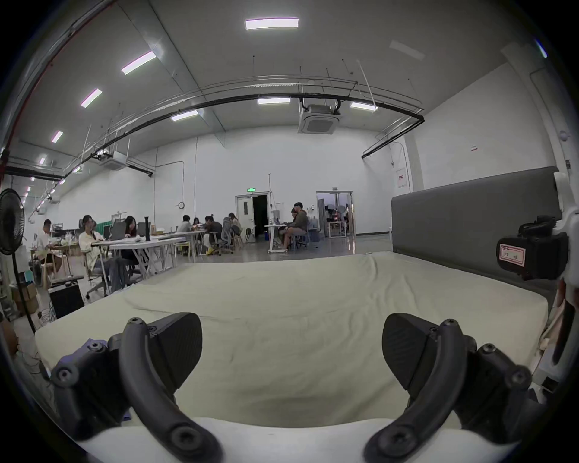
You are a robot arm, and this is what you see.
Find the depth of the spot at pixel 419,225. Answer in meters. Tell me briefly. The spot at pixel 419,225 sits 1.057 meters from the camera.
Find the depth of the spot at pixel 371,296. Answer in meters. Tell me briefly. The spot at pixel 371,296 sits 0.621 meters from the camera.
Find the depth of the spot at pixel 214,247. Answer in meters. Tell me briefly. The spot at pixel 214,247 sits 4.670 meters from the camera.
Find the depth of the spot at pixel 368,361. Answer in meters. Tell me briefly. The spot at pixel 368,361 sits 0.290 meters from the camera.
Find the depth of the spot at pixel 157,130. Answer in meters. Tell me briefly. The spot at pixel 157,130 sits 5.189 meters from the camera.
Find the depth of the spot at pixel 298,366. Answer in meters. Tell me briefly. The spot at pixel 298,366 sits 0.308 meters from the camera.
